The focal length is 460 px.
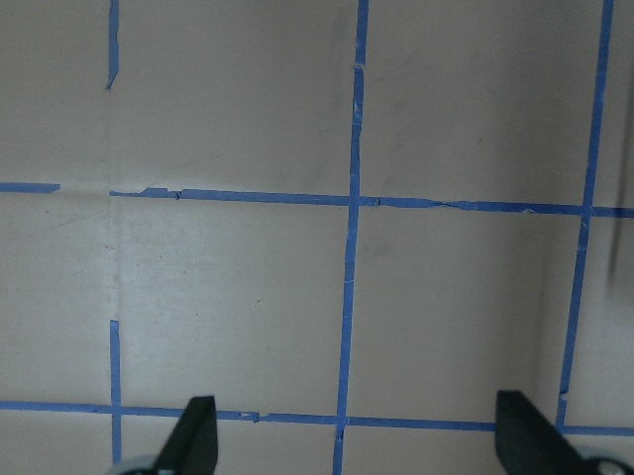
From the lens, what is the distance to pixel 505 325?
486mm

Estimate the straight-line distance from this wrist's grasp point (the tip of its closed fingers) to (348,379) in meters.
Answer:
0.349

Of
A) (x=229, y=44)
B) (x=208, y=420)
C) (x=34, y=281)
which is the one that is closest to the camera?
(x=208, y=420)

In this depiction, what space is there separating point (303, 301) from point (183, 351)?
140 millimetres

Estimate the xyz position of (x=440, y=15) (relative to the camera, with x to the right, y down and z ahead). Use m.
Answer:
(0.117, -0.216, 0.446)

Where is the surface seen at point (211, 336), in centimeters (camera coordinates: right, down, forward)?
(-11.5, 10.6, 49.1)

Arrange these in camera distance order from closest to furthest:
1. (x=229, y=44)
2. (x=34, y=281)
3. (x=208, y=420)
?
(x=208, y=420) → (x=229, y=44) → (x=34, y=281)

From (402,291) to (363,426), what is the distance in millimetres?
156

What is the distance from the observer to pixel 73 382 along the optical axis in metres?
0.500

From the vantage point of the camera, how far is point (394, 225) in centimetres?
47.3

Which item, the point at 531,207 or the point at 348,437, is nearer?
the point at 531,207

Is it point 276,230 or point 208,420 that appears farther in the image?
point 276,230

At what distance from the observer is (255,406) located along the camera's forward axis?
501 mm

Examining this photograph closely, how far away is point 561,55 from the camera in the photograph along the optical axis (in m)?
0.450

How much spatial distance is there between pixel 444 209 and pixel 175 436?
396 mm

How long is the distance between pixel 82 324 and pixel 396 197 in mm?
358

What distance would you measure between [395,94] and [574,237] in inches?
9.22

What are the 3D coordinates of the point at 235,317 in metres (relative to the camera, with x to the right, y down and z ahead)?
(-0.089, 0.084, 0.488)

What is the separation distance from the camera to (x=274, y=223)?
474 mm

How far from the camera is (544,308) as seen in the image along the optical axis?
48.3 centimetres

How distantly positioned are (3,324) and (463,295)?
0.490 meters

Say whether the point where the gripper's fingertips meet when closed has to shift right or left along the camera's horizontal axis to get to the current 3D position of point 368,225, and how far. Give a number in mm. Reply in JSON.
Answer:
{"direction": "right", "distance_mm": 38}

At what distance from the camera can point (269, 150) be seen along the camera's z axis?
1.525 feet

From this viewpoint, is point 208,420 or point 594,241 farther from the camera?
point 594,241

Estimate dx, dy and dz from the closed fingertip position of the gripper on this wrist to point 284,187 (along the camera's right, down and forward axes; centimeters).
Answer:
(-4.7, -10.9, 30.9)

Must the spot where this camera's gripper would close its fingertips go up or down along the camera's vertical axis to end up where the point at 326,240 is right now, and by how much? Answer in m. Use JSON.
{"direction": "up", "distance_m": 0.054}

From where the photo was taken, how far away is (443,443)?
50.4 centimetres
